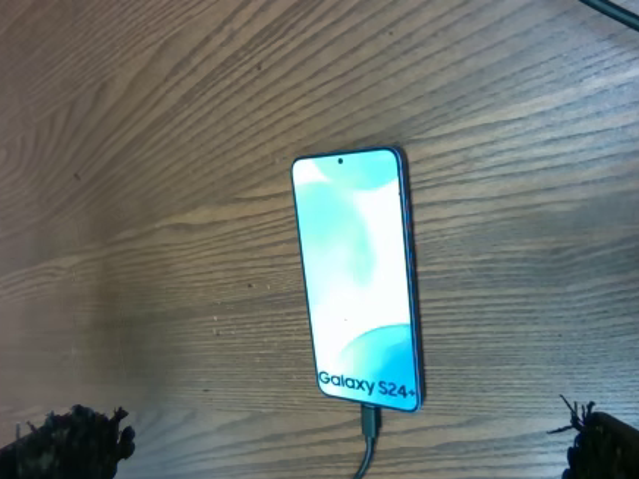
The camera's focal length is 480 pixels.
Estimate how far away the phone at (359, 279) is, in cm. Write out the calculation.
True size ≈ 15.6 cm
Endpoints: (346, 152), (372, 403)
Apparent size = √((372 - 346)² + (403 - 152)²) = 252 px
Distance from the camera = focal length · true size / apparent size = 480 · 15.6 / 252 = 29.7 cm
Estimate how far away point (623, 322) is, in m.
0.226
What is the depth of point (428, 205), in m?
0.263
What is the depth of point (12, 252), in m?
0.519
